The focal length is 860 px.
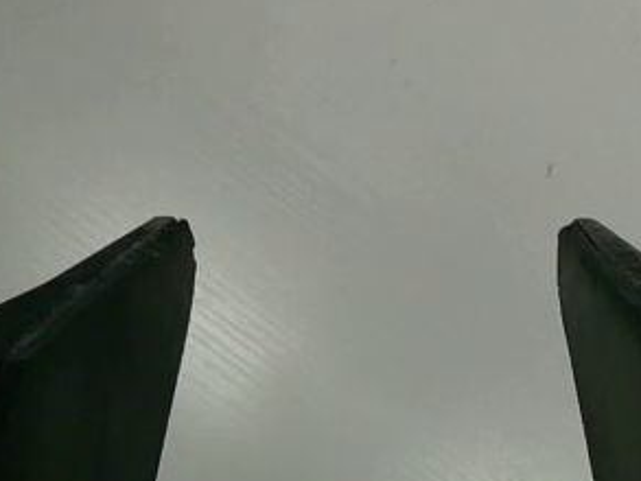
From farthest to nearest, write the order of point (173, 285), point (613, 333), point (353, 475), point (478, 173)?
point (478, 173) → point (353, 475) → point (173, 285) → point (613, 333)

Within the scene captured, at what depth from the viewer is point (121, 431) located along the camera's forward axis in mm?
119

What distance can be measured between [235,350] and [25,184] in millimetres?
113

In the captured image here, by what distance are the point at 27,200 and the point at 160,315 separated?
260mm

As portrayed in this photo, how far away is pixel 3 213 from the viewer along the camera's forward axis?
1.220ft

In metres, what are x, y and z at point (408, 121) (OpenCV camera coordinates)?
(0.042, -0.057, 0.404)

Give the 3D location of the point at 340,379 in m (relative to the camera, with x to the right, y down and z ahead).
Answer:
(0.009, 0.059, 0.379)

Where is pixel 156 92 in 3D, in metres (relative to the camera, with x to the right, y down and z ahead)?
(-0.073, -0.067, 0.390)

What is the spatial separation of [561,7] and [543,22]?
0.046 ft

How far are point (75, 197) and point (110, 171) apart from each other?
18 mm

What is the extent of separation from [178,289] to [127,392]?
1.05 inches

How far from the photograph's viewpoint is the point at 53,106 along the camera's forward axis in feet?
1.254

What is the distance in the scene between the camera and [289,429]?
373 mm

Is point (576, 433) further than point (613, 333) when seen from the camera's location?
Yes

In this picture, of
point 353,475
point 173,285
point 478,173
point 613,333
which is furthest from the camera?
point 478,173

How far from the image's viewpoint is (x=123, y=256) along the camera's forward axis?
12.7cm

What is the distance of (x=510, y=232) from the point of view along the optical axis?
402 mm

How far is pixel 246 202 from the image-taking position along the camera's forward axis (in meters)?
0.387

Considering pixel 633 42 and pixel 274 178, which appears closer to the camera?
pixel 274 178

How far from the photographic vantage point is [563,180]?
0.410 meters

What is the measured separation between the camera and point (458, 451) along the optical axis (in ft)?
1.249

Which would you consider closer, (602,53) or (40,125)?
(40,125)

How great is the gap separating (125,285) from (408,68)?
0.311 metres
